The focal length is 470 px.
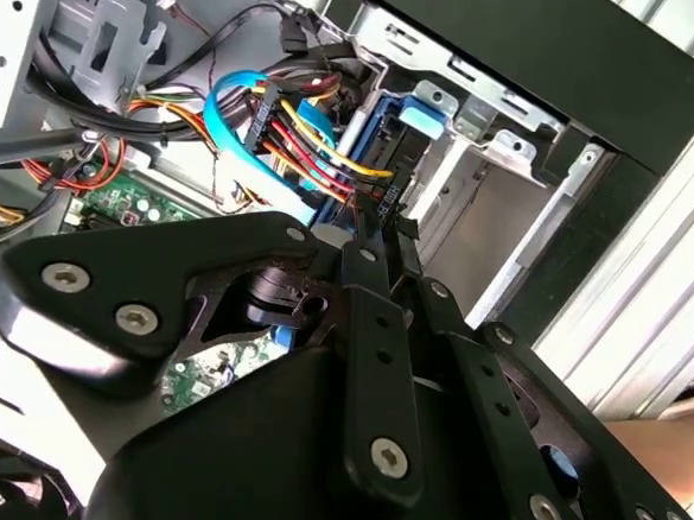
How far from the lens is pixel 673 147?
165 mm

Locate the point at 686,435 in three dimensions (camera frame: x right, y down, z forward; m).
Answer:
(0.287, 0.148, 0.392)

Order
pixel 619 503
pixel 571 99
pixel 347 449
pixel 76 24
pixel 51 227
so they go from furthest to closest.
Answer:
pixel 51 227
pixel 76 24
pixel 571 99
pixel 619 503
pixel 347 449

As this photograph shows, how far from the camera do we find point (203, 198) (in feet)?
1.142

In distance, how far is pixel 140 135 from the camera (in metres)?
0.272

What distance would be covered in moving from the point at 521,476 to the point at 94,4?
35.8 cm

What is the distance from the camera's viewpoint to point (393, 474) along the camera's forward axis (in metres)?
0.061

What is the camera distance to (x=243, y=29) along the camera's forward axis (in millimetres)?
311

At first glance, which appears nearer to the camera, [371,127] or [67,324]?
[67,324]

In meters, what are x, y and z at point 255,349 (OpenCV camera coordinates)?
(-0.073, 0.072, 0.377)

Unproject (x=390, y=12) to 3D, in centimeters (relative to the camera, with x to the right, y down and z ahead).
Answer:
(1.5, -8.3, 15.8)

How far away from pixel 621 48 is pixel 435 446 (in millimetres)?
149

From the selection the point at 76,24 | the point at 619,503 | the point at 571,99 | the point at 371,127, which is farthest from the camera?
the point at 76,24

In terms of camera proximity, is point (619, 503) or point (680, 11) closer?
point (619, 503)

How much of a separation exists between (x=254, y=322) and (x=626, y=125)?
14.5 cm

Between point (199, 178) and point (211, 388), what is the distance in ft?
0.568

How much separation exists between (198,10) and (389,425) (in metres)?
0.325

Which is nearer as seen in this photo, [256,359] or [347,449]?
[347,449]

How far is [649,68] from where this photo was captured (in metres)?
0.157

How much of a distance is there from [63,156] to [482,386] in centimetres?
31.8

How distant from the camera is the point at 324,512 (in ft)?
0.196

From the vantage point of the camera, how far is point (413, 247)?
0.150 meters

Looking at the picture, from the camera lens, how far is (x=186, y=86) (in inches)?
12.52
